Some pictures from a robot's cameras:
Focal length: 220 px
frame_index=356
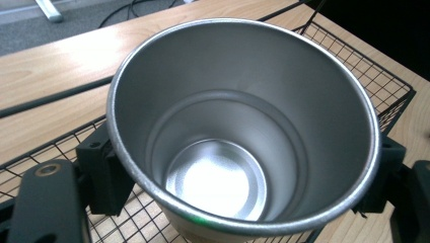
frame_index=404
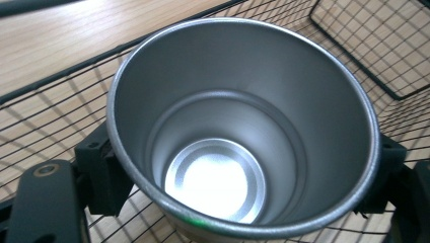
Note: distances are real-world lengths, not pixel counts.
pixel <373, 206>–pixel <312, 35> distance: 24.0 centimeters
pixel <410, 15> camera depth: 32.5 centimeters
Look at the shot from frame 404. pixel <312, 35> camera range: 26.4 centimeters
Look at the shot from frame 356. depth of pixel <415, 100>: 35.3 centimeters
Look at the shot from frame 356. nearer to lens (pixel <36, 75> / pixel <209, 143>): Pixel <209, 143>
